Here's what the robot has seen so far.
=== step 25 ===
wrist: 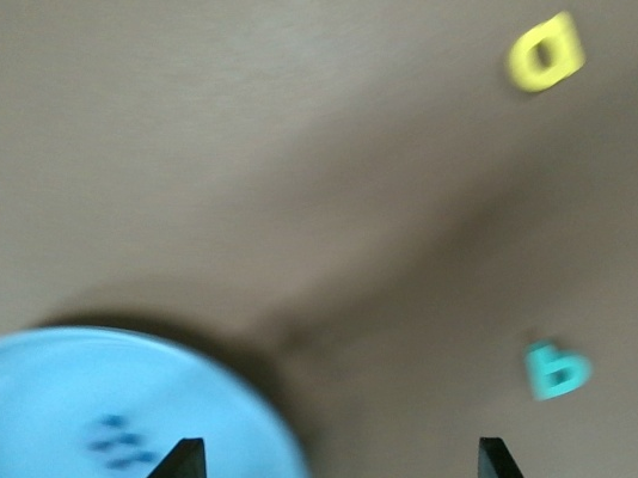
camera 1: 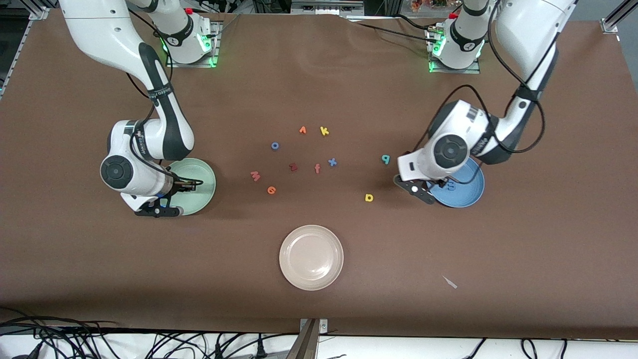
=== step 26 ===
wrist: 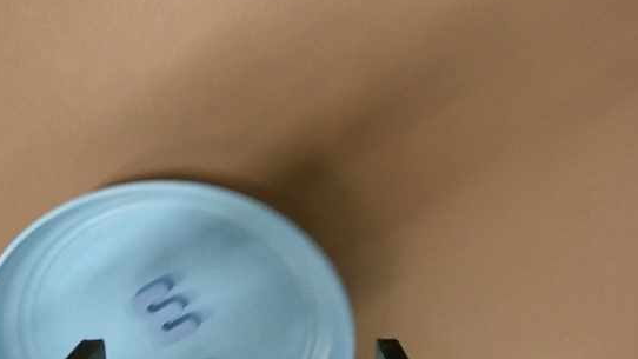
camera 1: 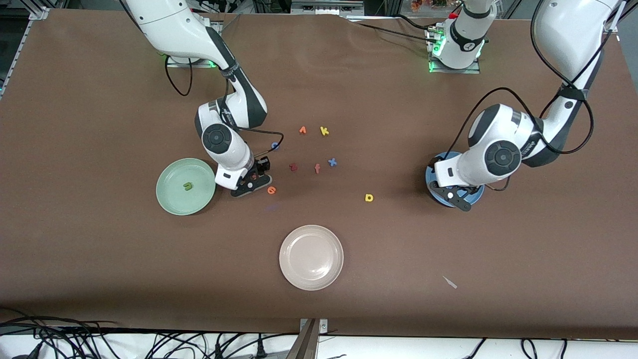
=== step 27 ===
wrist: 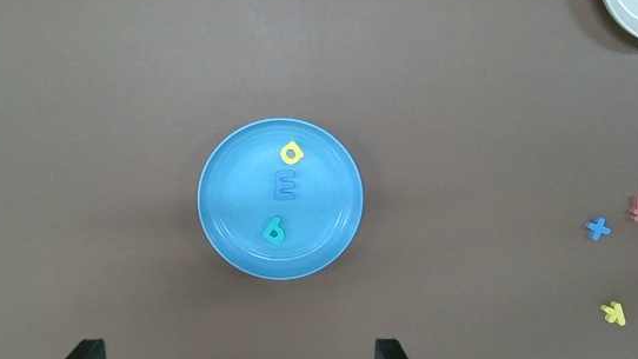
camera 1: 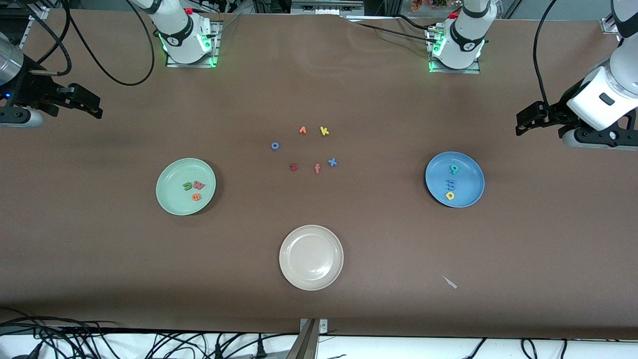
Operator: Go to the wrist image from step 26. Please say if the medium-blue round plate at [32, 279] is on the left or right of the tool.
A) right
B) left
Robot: B)
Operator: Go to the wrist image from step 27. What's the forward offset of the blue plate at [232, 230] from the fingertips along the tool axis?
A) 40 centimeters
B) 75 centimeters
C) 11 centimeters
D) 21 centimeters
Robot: A)
